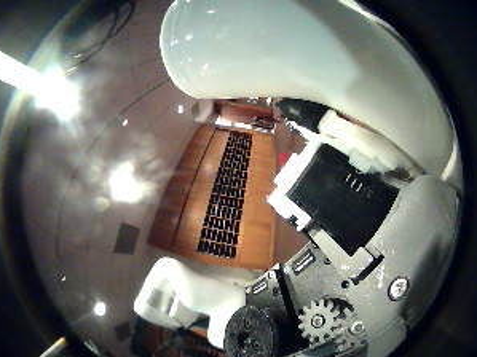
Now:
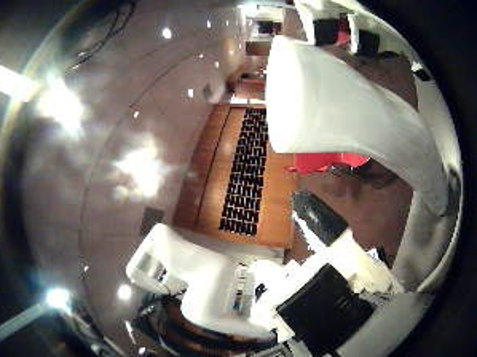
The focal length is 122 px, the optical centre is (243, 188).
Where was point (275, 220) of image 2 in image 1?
[254, 243]
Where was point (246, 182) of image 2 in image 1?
[226, 204]
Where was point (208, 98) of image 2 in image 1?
[195, 116]
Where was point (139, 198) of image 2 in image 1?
[117, 212]
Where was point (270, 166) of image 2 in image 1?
[251, 189]
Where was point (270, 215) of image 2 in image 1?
[249, 238]
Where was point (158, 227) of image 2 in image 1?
[169, 262]
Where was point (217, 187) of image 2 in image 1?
[197, 207]
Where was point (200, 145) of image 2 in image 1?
[182, 164]
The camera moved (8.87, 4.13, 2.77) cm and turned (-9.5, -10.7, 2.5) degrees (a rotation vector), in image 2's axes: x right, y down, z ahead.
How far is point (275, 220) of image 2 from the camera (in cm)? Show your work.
Same point in image 1: (254, 243)
Lens distortion: small
With the camera's turn undone = (254, 243) rotated by (9.5, 10.7, -2.5) degrees = (278, 221)
Shift in x = 278 − 275 = 3 px, too small to triangulate
Depth ≈ 278.1 cm
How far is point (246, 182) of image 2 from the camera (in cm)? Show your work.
Same point in image 1: (226, 204)
Lens distortion: small
With the camera's turn undone = (226, 204) rotated by (9.5, 10.7, -2.5) degrees = (249, 184)
Shift in x = 249 − 246 = 3 px, too small to triangulate
Depth ≈ 304.8 cm
